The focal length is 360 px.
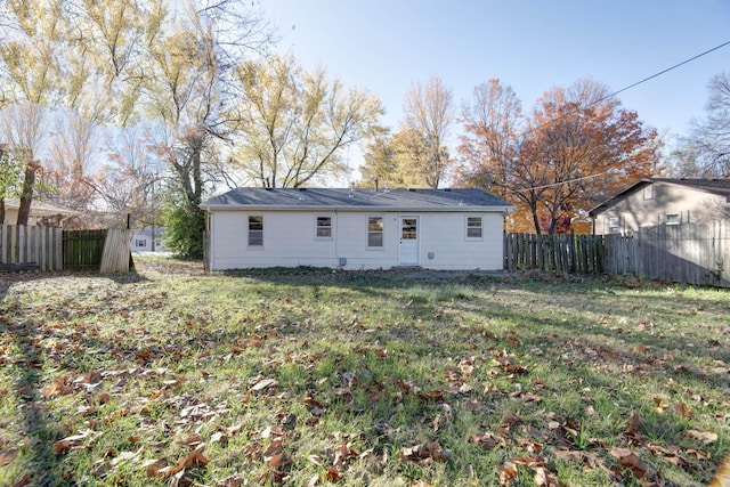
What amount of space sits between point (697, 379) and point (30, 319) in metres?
8.09

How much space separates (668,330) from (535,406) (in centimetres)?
389

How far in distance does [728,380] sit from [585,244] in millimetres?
11709

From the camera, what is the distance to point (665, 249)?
11062 millimetres

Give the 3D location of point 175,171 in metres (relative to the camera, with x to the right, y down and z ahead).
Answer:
(-10.72, -4.06, 20.14)

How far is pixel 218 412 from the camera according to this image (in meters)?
2.64

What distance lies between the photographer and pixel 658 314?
6289 millimetres

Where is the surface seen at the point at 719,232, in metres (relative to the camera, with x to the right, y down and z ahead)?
(9.36, -0.30, 9.43)

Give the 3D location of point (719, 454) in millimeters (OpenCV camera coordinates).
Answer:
(2216, 1320, 2232)

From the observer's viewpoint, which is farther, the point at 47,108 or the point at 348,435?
the point at 47,108

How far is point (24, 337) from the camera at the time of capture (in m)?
4.32

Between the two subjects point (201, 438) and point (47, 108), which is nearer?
point (201, 438)

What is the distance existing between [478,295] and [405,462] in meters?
6.33

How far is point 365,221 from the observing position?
581 inches

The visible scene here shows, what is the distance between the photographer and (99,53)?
56.7 ft

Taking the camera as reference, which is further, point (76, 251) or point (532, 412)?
point (76, 251)

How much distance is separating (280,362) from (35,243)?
12867mm

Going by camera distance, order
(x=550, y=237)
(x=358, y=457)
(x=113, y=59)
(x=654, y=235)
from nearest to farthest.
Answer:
1. (x=358, y=457)
2. (x=654, y=235)
3. (x=550, y=237)
4. (x=113, y=59)

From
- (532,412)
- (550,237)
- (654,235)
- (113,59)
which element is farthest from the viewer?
(113,59)

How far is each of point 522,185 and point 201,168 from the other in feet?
67.2

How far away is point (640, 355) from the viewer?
400 cm

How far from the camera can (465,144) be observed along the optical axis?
25.5 m

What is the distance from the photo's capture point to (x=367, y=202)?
587 inches
